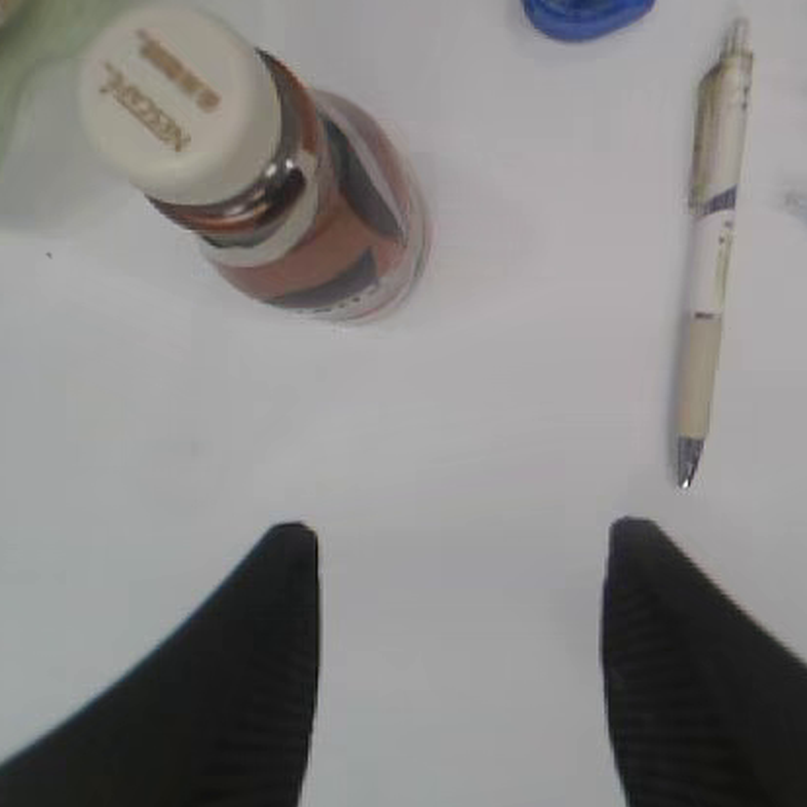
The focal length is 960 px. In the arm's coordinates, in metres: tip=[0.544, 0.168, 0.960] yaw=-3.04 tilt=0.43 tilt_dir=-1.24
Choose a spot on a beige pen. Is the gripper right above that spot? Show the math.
Beige pen: pixel (728, 82)
Going straight down, the gripper lands at: (509, 465)
Offset right in the image ≈ 0.068 m
Offset up in the image ≈ 0.122 m
Image right, in the arm's axes = (cos(yaw), sin(yaw)) = (cos(-3.04), sin(-3.04)) = (-0.995, -0.101)
Image up, in the arm's axes = (-sin(yaw), cos(yaw)) = (0.101, -0.995)
Move = offset right · image right + offset up · image up = 0.068 · (-0.995, -0.101) + 0.122 · (0.101, -0.995) = (-0.055, -0.128) m
New position = tip + move = (0.544, 0.168) + (-0.055, -0.128) = (0.489, 0.040) m
Length of the move = √((-0.055)² + (-0.128)²) = 0.139 m
Lined up (within 0.02 m)? 0.139 ≥ 0.02, so no
